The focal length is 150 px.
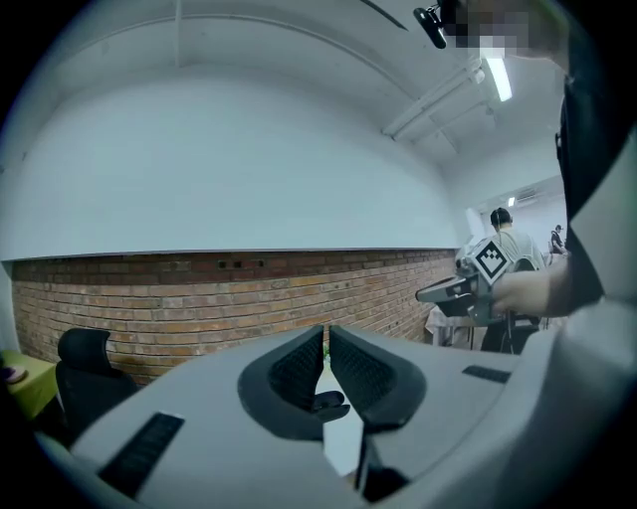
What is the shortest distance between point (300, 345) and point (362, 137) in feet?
5.356

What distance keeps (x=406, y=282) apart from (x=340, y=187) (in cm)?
107.7

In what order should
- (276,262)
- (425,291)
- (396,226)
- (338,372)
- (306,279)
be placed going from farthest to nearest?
(396,226) → (306,279) → (276,262) → (425,291) → (338,372)

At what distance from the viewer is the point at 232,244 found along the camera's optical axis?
1.922ft

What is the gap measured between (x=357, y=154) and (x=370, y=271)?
956 millimetres

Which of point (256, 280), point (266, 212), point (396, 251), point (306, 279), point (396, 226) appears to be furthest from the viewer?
point (396, 251)

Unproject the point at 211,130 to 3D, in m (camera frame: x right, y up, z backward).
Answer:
(-0.599, 0.677, -0.576)

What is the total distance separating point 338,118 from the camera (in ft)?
3.505

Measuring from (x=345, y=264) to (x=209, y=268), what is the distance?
32.05 inches

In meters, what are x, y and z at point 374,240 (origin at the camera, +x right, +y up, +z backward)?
(0.369, 0.092, -0.986)

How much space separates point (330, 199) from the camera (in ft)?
2.833

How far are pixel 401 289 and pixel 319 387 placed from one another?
106.3 centimetres

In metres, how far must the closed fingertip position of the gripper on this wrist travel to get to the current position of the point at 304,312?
0.782

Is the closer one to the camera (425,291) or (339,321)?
(425,291)

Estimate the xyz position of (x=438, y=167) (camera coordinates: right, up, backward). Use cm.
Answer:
(238.5, 174.9, -233.1)

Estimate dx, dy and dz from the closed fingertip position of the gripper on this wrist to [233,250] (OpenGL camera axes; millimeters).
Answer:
(-382, 69, -483)

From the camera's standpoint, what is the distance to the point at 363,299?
1043 mm

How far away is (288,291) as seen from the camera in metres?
0.809

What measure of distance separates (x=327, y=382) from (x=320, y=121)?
171.8 centimetres

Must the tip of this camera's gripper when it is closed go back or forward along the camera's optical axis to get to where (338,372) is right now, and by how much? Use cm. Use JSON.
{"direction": "back", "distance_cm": 2.0}

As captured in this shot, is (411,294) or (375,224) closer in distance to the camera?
(375,224)

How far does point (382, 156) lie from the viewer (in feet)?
4.148

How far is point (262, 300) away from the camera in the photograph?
29.01 inches

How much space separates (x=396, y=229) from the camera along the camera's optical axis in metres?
1.135

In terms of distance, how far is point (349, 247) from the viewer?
2.868 feet

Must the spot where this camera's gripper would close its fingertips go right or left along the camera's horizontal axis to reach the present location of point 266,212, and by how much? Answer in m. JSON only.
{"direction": "left", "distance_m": 0.264}

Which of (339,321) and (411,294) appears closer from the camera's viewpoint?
(339,321)
